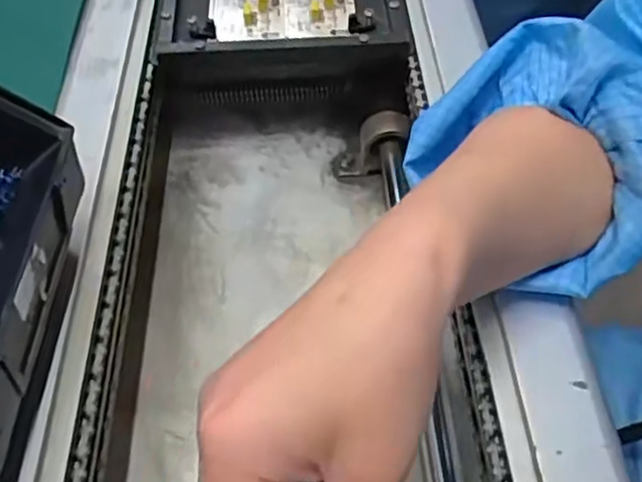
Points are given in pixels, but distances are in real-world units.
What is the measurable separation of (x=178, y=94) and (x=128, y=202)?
0.179m

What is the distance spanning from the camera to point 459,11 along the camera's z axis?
49.7 cm

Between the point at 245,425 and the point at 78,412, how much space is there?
0.450 ft

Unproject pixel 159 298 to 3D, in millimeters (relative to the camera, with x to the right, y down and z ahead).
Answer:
(-109, 38, 468)

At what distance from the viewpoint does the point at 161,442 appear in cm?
41.4

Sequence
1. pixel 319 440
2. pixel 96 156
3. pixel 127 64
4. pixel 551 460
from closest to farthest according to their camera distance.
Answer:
pixel 319 440
pixel 551 460
pixel 96 156
pixel 127 64

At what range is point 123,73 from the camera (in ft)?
1.421

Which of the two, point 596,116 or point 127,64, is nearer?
point 596,116

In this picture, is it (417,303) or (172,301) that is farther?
(172,301)

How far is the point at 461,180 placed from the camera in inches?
10.54

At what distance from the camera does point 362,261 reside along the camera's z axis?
23.7cm

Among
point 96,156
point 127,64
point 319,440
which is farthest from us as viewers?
point 127,64

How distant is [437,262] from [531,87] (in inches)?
5.18

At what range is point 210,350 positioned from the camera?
1.458 ft

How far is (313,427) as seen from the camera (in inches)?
8.21

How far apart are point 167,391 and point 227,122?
230 mm

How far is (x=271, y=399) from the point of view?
0.687ft

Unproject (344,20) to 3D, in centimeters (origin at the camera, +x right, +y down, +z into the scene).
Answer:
(1.6, -15.5, 47.2)

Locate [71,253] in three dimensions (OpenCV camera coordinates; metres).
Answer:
(-0.126, 0.006, 0.349)

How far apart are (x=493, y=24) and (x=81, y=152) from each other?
0.663 metres

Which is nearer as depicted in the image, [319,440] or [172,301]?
[319,440]

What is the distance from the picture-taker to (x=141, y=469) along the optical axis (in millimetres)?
408

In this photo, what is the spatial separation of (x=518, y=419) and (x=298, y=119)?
1.070 ft
